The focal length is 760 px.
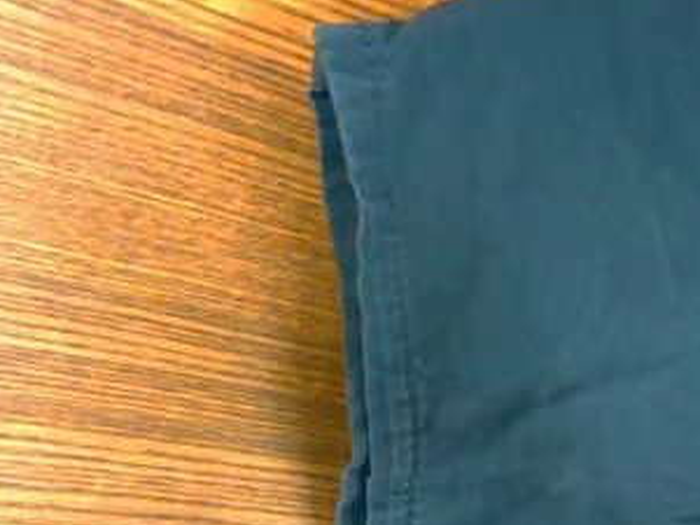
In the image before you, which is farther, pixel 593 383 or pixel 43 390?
pixel 593 383

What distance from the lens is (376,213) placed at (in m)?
0.170

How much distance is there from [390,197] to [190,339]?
53 mm

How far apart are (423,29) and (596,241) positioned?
6.6 cm

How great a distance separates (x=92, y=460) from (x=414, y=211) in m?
0.086

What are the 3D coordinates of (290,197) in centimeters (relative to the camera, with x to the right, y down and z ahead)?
(-1.2, -1.4, 16.7)

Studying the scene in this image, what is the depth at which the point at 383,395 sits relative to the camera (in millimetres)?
170

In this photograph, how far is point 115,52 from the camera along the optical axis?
0.156 meters

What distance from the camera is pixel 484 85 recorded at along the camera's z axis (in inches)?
6.97

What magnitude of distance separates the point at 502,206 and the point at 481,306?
24 mm

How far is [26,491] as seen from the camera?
0.494 ft

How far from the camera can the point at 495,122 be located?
17.8 cm

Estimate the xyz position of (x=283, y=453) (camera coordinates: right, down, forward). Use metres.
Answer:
(-0.014, 0.042, 0.167)

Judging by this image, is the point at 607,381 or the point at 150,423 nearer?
the point at 150,423

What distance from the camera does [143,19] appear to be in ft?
0.517

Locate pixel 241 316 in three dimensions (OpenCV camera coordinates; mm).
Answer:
(-23, 12, 164)

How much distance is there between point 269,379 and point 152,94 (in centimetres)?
6.3

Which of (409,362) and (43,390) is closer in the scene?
(43,390)

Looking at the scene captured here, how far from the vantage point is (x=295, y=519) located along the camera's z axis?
168mm

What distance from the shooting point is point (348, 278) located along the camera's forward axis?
170mm

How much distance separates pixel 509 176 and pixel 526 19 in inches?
1.44
